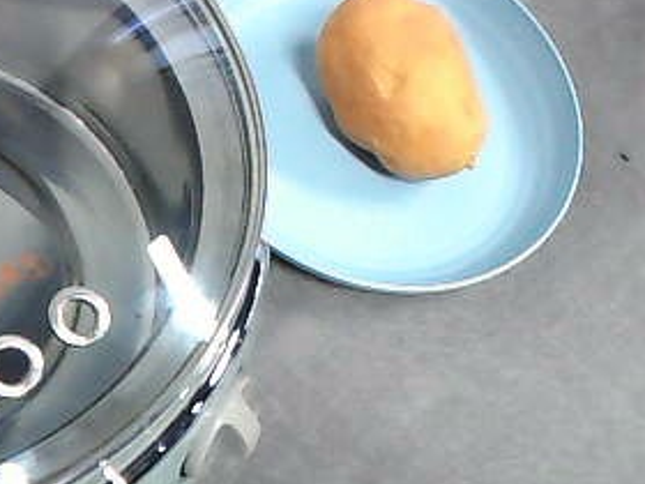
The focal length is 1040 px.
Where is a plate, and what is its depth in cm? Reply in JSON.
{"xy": [369, 229], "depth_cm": 47.8}
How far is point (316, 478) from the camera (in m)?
0.434
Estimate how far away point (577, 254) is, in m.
0.506
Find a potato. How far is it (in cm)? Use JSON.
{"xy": [399, 86], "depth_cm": 45.1}
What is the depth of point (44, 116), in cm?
39.5
